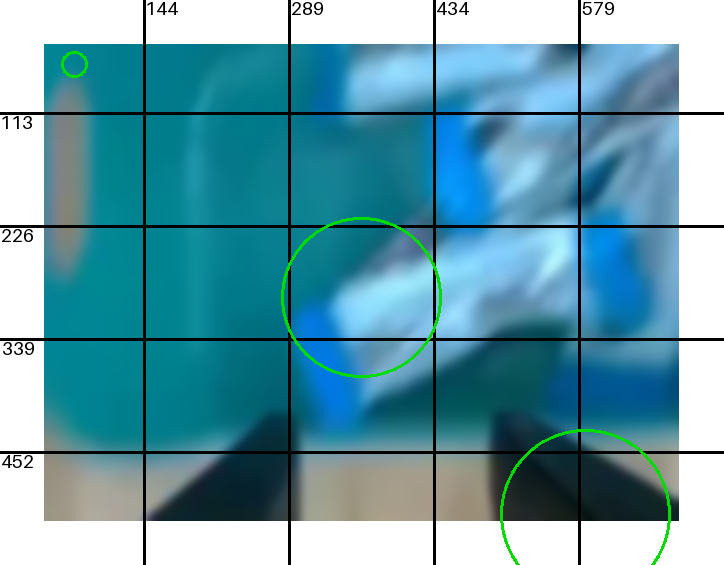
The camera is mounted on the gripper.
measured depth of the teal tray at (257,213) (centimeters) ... 25.0
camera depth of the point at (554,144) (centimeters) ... 21.3
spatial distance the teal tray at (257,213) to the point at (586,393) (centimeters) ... 11.1
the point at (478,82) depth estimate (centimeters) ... 23.0
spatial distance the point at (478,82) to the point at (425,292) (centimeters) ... 6.5
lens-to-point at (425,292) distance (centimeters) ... 20.7
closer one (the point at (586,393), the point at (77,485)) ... point at (586,393)
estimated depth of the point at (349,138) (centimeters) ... 24.8
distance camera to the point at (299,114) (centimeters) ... 25.2
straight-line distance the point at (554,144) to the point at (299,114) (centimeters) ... 8.2
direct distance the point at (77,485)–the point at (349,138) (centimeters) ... 13.8
